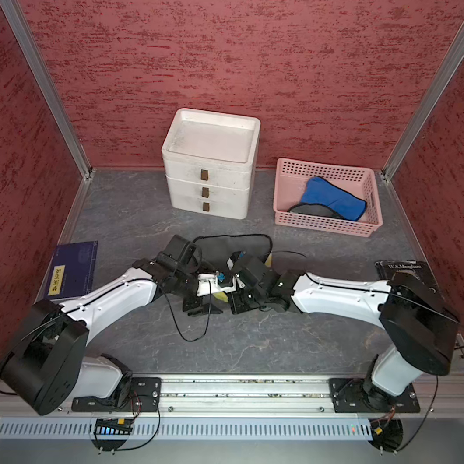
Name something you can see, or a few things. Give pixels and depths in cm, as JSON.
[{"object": "blue grey dishcloth", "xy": [321, 197], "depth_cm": 114.1}, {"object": "aluminium front rail", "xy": [182, 396], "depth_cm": 76.7}, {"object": "white three-drawer storage unit", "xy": [210, 156], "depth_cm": 92.7}]
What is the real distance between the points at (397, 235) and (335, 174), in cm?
29.2
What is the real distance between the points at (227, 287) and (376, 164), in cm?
86.5
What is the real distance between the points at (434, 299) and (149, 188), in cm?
93.4
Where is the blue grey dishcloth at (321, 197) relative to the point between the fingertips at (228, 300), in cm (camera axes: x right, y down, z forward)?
33.7, -28.4, 27.5
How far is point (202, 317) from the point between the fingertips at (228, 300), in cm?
8.9
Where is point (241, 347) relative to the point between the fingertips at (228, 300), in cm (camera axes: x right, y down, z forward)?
3.3, 11.1, -3.8
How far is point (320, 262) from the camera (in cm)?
98.8
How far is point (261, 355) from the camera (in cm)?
81.8
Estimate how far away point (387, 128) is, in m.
1.130
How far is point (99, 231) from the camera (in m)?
1.057
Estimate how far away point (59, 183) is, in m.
1.088
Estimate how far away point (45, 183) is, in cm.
100.0
